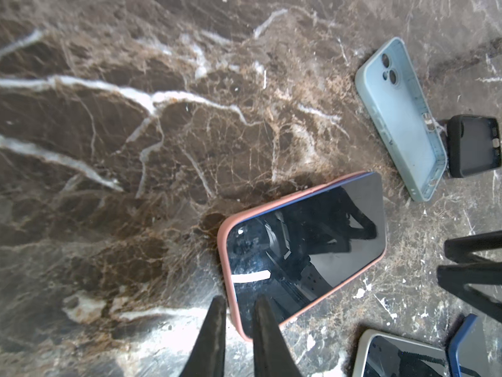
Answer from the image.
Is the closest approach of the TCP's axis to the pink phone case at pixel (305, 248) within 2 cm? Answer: Nope
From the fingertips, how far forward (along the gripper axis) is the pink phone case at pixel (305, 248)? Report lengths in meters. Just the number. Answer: 0.050
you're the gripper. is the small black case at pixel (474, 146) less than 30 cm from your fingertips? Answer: Nope
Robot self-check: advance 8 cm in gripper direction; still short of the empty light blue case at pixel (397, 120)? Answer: Yep
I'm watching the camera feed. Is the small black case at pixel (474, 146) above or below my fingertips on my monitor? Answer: Above
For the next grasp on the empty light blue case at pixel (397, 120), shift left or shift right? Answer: right
